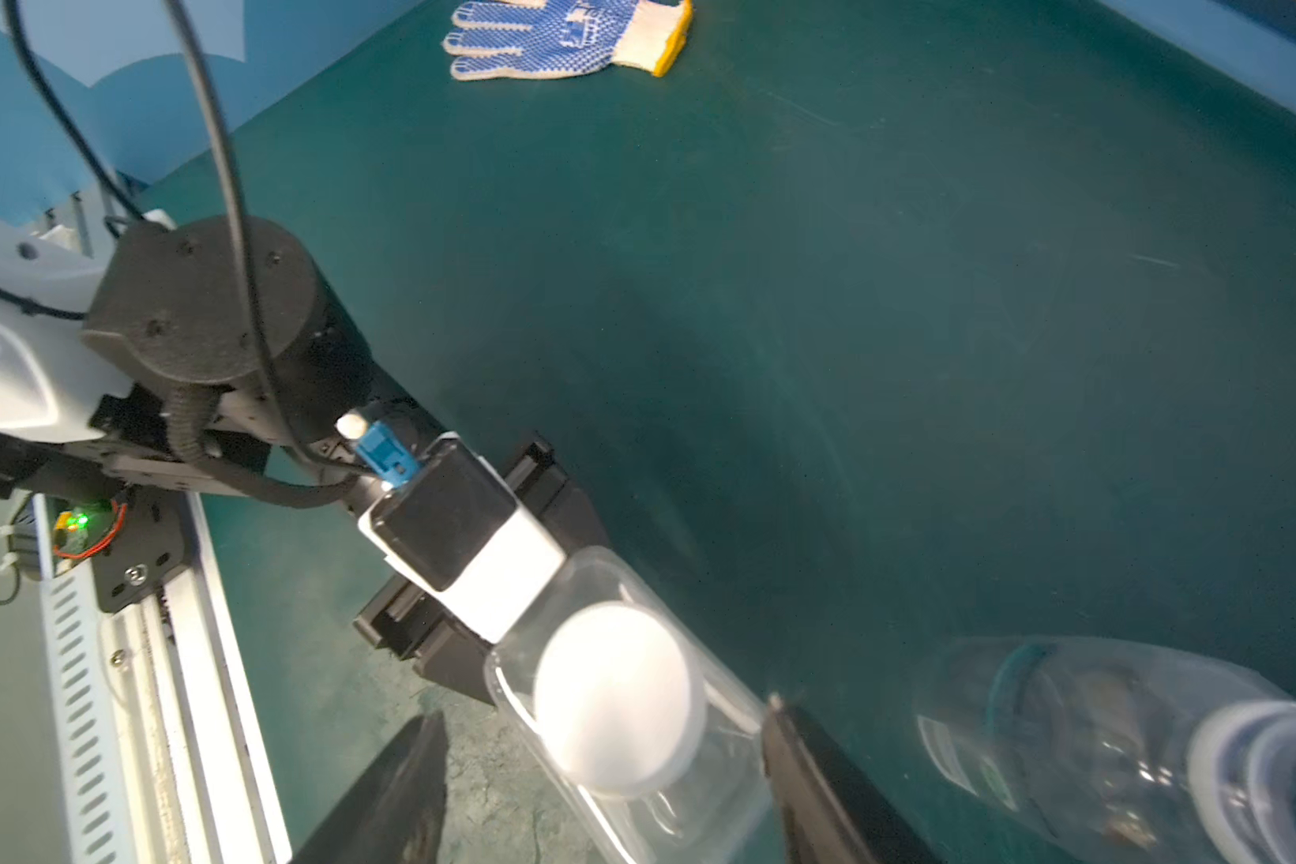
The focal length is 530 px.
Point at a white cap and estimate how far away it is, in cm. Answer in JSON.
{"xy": [619, 689], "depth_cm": 12.7}
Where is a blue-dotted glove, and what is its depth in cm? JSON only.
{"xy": [561, 37], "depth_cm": 47.4}
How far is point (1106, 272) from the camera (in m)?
0.319
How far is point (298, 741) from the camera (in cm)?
31.7
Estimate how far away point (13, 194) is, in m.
0.520
